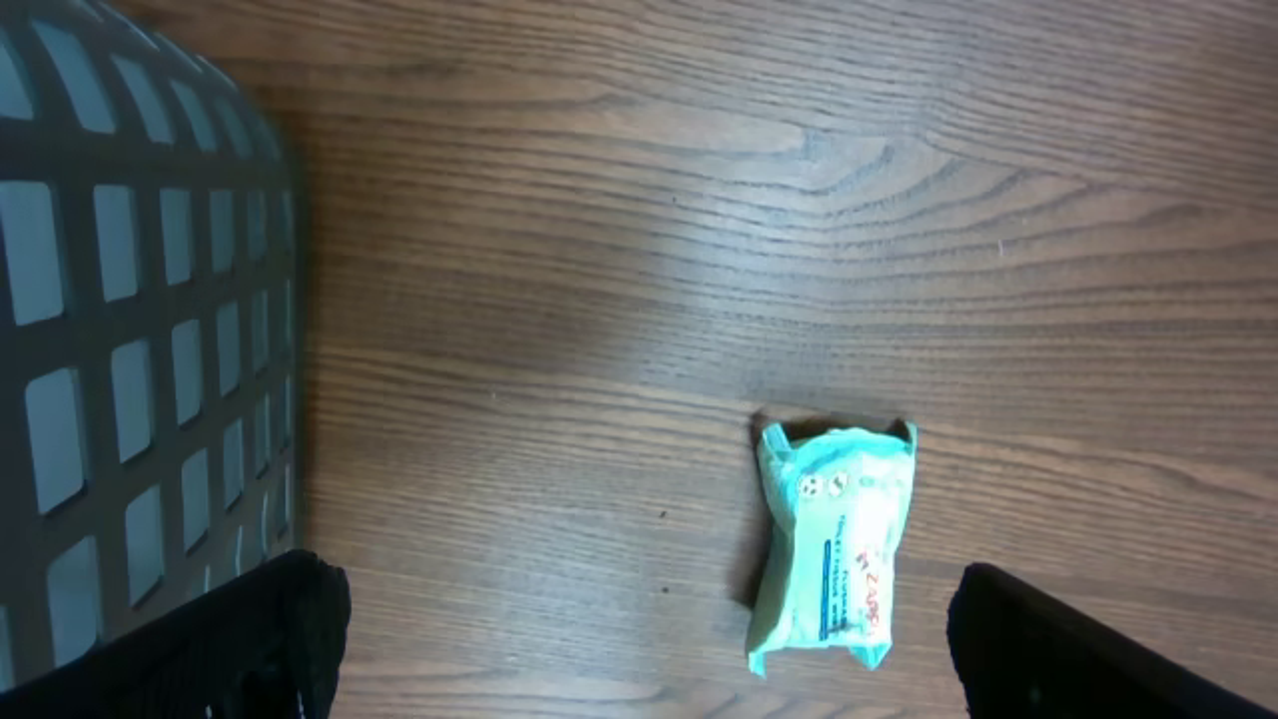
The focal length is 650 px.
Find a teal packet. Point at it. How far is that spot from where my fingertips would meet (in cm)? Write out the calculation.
Where the fingertips would meet: at (635, 591), depth ≈ 9.5 cm
Teal packet: at (835, 476), depth ≈ 28.5 cm
Forward = object depth - fingertip depth = 28.5 - 9.5 = 19.0 cm
Right of the fingertips ≈ 8.6 cm
Down from the fingertips ≈ 1.7 cm
Total distance = √(forward² + right² + down²) = √(19.0² + 8.6² + 1.7²) = 20.9 cm
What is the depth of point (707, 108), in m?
0.27
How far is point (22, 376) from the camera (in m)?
0.11
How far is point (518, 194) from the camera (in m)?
0.27
